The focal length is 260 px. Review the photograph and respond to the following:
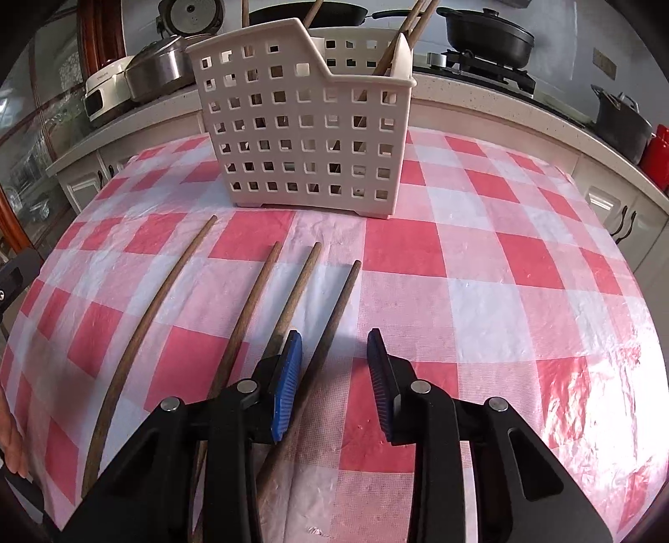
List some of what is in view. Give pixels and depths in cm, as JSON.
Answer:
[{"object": "utensil basket", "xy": [310, 138], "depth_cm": 15.2}, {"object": "tablecloth", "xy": [502, 293], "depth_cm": 14.8}]

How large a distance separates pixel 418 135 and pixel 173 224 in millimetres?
334

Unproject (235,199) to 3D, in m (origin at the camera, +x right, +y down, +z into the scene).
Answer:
(-0.087, -0.067, 0.205)

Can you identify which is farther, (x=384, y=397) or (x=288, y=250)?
(x=288, y=250)

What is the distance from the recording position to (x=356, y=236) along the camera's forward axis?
0.183 m

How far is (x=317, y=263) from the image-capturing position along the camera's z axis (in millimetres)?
167

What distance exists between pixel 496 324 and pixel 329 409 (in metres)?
0.109

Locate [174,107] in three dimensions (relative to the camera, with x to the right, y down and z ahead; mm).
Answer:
(-292, -303, 322)

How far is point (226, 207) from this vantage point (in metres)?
0.214

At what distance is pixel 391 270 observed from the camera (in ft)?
0.531

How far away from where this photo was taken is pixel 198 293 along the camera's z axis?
15.4 centimetres

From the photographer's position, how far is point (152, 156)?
0.350m

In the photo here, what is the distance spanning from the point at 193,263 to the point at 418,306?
159 mm

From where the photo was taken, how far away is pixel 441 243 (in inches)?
6.99

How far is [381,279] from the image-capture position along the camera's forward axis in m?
0.158

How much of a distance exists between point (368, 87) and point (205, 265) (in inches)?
6.25

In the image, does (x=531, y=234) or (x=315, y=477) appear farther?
(x=531, y=234)

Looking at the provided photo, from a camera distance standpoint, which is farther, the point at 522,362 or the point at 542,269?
the point at 542,269
